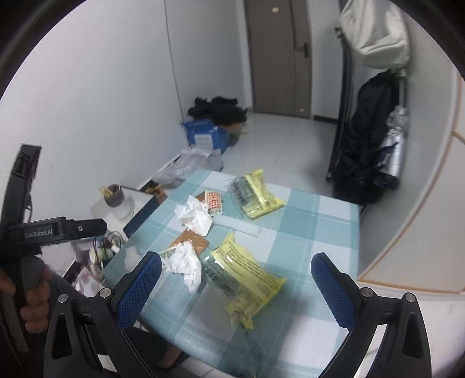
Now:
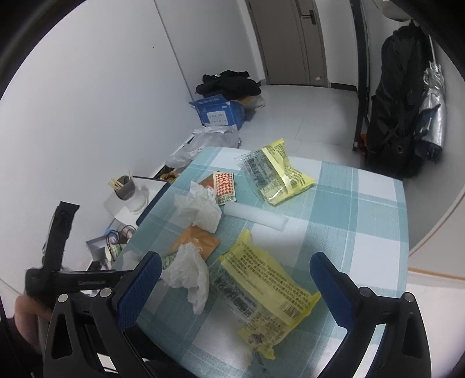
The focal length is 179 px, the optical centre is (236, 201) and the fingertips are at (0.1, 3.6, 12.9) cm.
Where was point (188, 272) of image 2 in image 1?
[186, 261]
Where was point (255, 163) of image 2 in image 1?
[239, 186]
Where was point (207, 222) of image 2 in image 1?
[200, 227]
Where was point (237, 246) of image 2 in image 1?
[225, 243]
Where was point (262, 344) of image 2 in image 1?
[243, 316]
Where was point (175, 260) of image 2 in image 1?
[175, 254]
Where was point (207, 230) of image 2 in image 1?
[199, 233]
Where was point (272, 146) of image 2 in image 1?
[253, 174]
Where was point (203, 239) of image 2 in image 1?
[196, 240]
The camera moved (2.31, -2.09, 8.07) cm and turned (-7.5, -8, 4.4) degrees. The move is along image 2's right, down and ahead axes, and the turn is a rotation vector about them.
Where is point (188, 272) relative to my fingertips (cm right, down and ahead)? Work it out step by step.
Same point in image 1: (186, 261)
Lens distortion: small
With the camera's turn undone = (186, 261) rotated by (7.5, 8, -4.4) degrees = (217, 237)
Disparity in y = 237 - 272 = -35 px
Pixels from centre = 237 - 201 = 36 px
Depth = (focal length * move down - pixels from centre * move ahead) / disparity = (179 * (-2.09) - 36 * 8.07) / (-35) = (-374.11 - 290.52) / (-35) = -664.63 / (-35) = 19.0 cm
Right of the camera: about -5.5 cm
Down from the camera: about 8.2 cm
From the fingertips = (right, down, depth) - fingertips = (-5.5, 8.2, 19.0) - (0.1, 3.6, 12.9) = (-5.6, 4.6, 6.1) cm
Between the fingers? no
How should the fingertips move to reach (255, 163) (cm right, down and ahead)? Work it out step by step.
Same point in image 1: (239, 186)
Lens distortion: small
With the camera's turn undone = (239, 186) rotated by (7.5, 8, -4.4) degrees = (262, 160)
Disparity in x = 262 - 255 = 7 px, too small to triangulate
Depth by eye: about 31.3 cm
Right of the camera = (x - centre x) * depth / focal length = (255 - 236) * 31.3 / 179 = 3.3 cm
Down from the camera = (y - centre y) * depth / focal length = (163 - 201) * 31.3 / 179 = -6.6 cm
From the fingertips = (right, down, depth) - fingertips = (3.3, -6.6, 31.3) - (0.1, 3.6, 12.9) = (3.2, -10.2, 18.4) cm
Between the fingers? no
